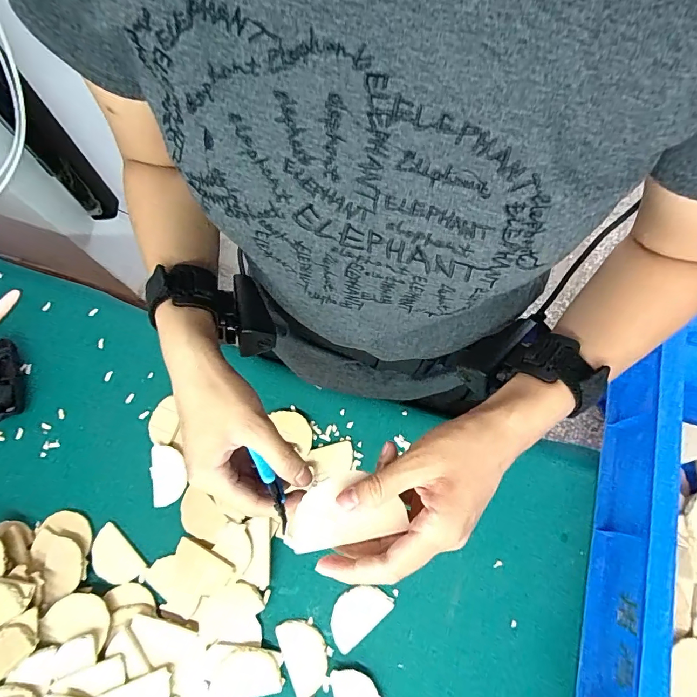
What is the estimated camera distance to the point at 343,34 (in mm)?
147

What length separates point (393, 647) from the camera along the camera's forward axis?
1.389ft

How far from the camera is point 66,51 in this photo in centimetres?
23.2

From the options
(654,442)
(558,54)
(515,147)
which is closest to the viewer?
(558,54)

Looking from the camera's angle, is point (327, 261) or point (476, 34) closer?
point (476, 34)

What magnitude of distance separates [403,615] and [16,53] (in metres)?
0.96

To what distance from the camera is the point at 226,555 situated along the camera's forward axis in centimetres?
44.7

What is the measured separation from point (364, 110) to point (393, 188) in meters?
0.03

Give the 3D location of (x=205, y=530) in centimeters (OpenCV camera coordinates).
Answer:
(-16.2, 20.6, 45.8)

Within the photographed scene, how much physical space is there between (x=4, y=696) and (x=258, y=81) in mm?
574

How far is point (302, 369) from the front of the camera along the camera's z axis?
1.355 feet

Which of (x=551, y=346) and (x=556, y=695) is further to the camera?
(x=556, y=695)

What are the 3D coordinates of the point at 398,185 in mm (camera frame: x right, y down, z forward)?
(22, -73, 181)

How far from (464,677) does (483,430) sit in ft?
1.11

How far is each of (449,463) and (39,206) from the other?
3.110 feet

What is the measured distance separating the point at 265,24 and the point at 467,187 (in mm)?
100

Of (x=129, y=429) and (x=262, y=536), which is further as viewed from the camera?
(x=129, y=429)

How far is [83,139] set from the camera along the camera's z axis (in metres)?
0.80

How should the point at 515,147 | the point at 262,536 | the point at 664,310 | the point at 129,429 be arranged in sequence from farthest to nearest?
the point at 129,429 → the point at 262,536 → the point at 664,310 → the point at 515,147

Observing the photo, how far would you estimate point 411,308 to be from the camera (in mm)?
250

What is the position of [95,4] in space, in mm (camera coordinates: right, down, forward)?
(-110, -150, 177)

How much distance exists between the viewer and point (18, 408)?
0.52 m

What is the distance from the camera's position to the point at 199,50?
0.16 meters
